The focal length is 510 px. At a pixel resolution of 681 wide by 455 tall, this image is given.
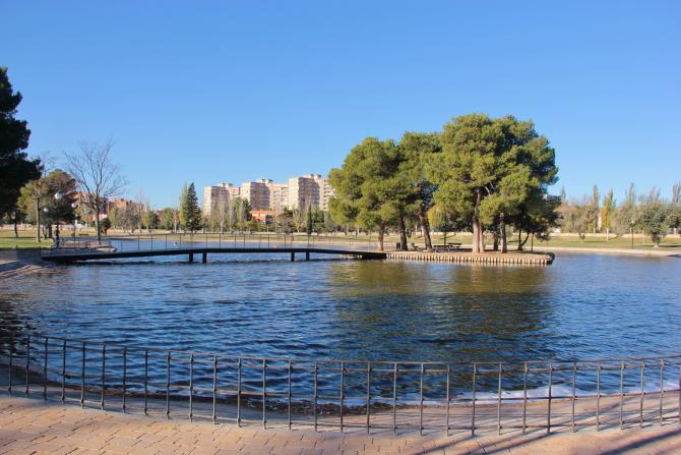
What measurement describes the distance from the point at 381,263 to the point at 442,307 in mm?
28082

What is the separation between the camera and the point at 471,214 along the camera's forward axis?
56500 millimetres

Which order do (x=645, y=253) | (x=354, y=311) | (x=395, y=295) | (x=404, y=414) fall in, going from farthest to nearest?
(x=645, y=253), (x=395, y=295), (x=354, y=311), (x=404, y=414)

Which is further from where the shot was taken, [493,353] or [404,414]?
[493,353]

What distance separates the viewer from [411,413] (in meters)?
8.91

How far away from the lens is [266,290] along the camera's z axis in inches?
1134

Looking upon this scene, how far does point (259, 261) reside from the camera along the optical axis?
51.6 m

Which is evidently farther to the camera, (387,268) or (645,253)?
(645,253)

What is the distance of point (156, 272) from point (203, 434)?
34.5 metres

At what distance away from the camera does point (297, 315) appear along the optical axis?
68.2 feet

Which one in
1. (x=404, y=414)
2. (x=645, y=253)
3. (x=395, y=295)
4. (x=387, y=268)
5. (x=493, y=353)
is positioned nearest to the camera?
(x=404, y=414)

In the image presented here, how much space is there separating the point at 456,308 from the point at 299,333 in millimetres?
8619

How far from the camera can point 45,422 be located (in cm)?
672

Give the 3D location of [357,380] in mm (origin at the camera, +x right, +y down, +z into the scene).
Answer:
(393, 3573, 11961)

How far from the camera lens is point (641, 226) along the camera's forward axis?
259ft

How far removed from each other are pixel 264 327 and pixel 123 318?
18.3 feet

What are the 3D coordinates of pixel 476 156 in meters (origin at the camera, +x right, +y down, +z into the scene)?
(13.25, -6.95, 49.84)

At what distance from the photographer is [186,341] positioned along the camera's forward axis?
15.6 meters

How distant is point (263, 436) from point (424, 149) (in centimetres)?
5388

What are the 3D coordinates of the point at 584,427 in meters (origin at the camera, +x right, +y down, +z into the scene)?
(3.59, 2.92, 7.49)

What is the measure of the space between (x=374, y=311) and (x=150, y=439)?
1577 centimetres

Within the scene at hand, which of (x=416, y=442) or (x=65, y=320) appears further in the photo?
(x=65, y=320)

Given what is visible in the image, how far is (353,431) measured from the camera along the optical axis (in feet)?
23.2
